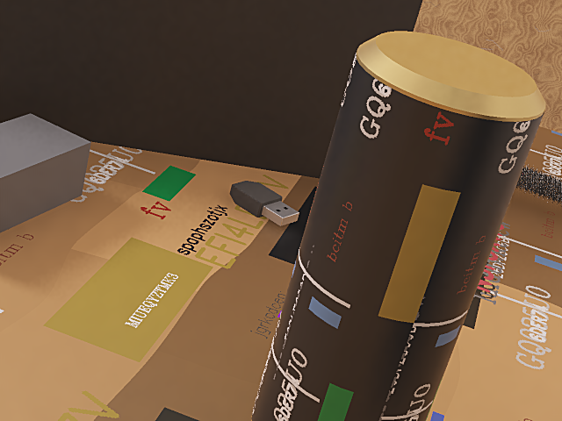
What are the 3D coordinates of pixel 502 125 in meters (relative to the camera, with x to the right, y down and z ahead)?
(0.056, -0.021, 0.265)

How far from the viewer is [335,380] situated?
0.299 metres

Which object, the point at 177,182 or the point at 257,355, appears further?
the point at 177,182

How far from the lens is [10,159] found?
0.408 metres

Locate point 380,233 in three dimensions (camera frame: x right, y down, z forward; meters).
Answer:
(0.026, 0.006, 0.278)

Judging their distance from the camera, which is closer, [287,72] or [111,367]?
[111,367]

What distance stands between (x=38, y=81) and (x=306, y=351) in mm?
238

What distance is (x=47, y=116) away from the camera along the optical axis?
0.491 meters

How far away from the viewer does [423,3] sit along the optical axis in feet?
3.239

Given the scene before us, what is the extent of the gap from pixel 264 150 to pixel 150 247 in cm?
11.0

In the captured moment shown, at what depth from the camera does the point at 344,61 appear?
0.499 meters

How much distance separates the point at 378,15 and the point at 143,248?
16.2 centimetres

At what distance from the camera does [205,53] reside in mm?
487

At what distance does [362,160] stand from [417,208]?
1.9cm

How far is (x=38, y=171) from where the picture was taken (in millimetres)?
413

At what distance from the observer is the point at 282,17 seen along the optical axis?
19.05 inches

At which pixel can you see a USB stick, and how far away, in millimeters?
(262, 203), 469 millimeters

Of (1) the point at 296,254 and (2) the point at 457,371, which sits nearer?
(2) the point at 457,371
